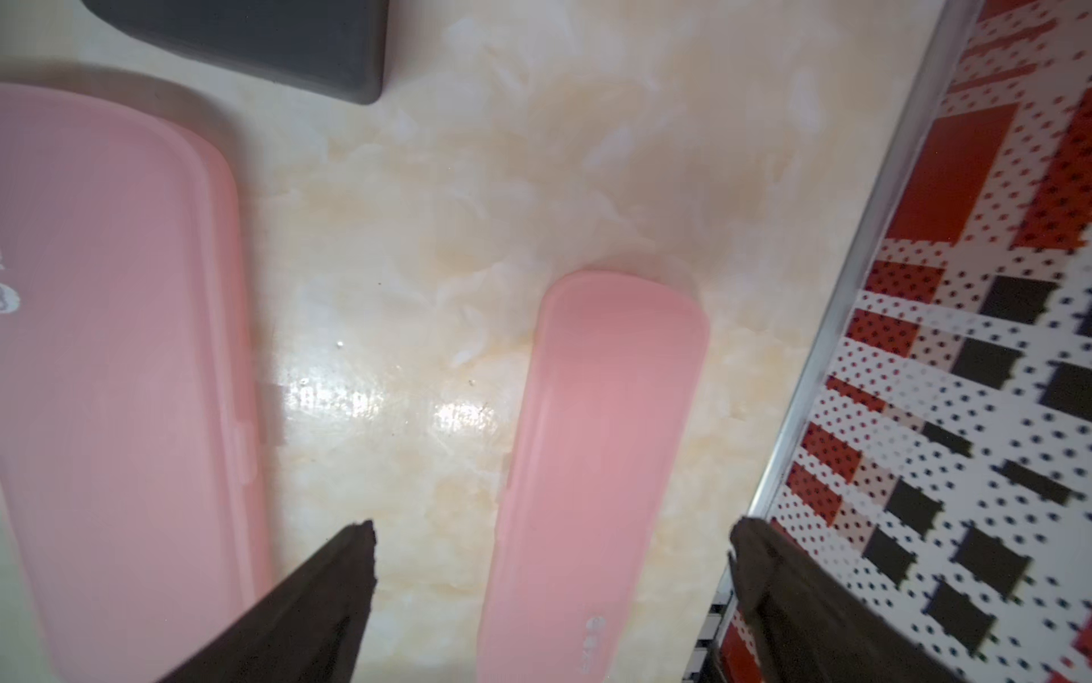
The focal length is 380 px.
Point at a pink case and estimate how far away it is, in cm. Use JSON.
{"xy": [623, 335], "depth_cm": 17.1}
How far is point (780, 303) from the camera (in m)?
0.19
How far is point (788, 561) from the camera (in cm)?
7.7
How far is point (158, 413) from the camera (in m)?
0.14
